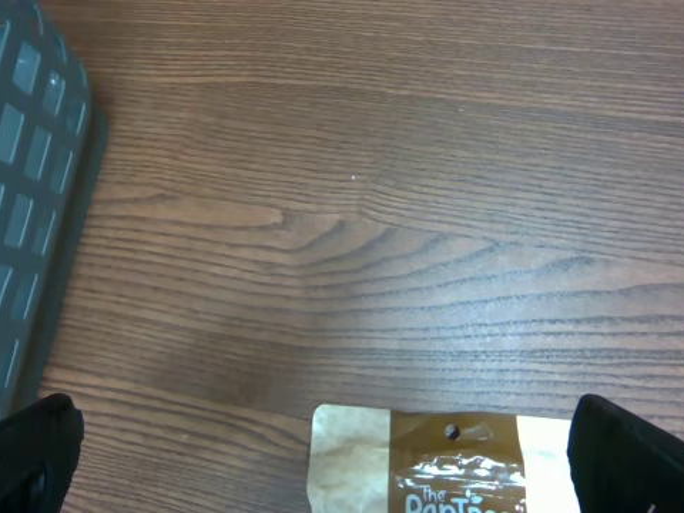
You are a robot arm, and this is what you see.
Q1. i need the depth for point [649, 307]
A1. 26.9 centimetres.

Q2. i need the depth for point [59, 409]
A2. 8.5 centimetres.

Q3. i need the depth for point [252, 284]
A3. 28.4 centimetres.

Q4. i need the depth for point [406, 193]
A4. 28.9 centimetres.

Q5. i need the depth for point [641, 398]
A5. 26.0 centimetres.

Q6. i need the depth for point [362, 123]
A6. 30.0 centimetres.

